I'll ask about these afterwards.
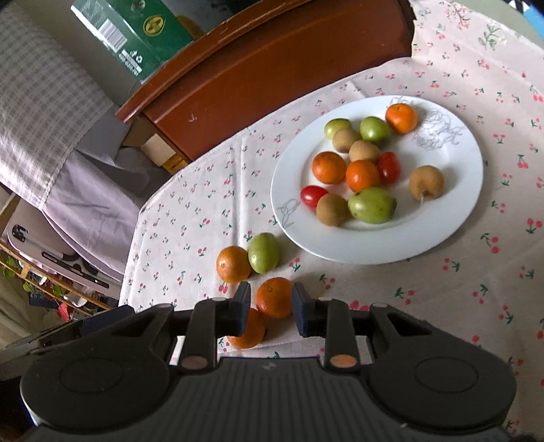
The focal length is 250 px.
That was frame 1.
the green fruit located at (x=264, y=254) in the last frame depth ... 0.211 m.
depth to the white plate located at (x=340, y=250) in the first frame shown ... 0.182 m.
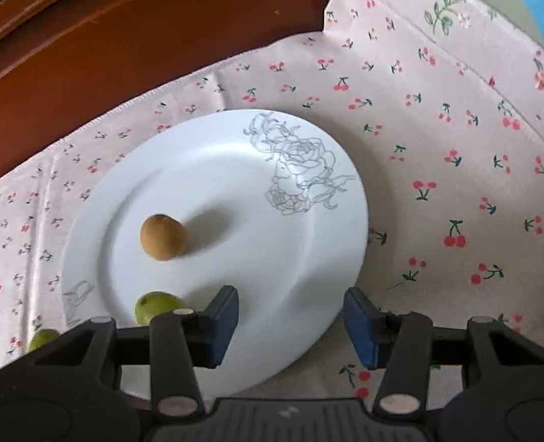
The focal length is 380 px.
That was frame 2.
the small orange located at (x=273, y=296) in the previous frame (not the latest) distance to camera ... 0.178 m.
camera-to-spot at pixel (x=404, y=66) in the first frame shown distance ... 0.265 m.
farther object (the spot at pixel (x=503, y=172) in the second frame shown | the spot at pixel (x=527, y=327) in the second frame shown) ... The spot at pixel (x=503, y=172) in the second frame shown.
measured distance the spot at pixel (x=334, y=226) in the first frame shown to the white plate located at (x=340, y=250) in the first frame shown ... 0.024 m.
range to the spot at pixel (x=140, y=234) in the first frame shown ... 0.405 m.
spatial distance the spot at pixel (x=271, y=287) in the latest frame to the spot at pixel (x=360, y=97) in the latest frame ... 0.162 m.
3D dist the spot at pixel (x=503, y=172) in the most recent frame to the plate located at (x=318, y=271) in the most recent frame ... 0.122 m.
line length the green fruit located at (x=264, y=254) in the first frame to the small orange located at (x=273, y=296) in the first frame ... 0.044 m.
